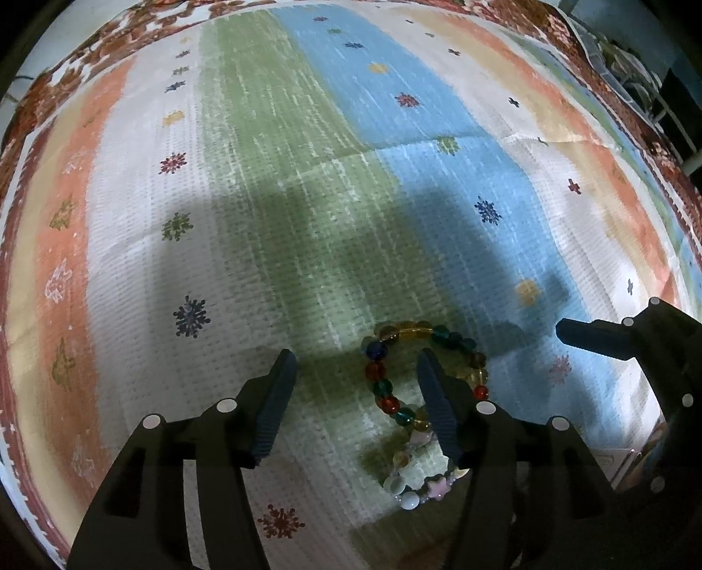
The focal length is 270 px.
Taking depth into account, what's the distance between point (159, 412) and the striped cloth near (306, 175)?
About 0.160 metres

How far away does the striped cloth near (306, 175) sit from the point where this was shot?
About 0.150 metres

What is the depth value of point (159, 412)?
About 0.103 metres

From where this photo was taken, how far away is point (577, 194)?
About 0.186 metres

Find the distance between point (492, 409) and the camera.
About 0.072 metres

How far does point (410, 145) sit from point (390, 183)?
About 0.041 metres

What's farther from the viewpoint: point (353, 436) or point (390, 183)?
Point (390, 183)

How far from the camera would you say point (187, 156) is?
About 0.146 metres

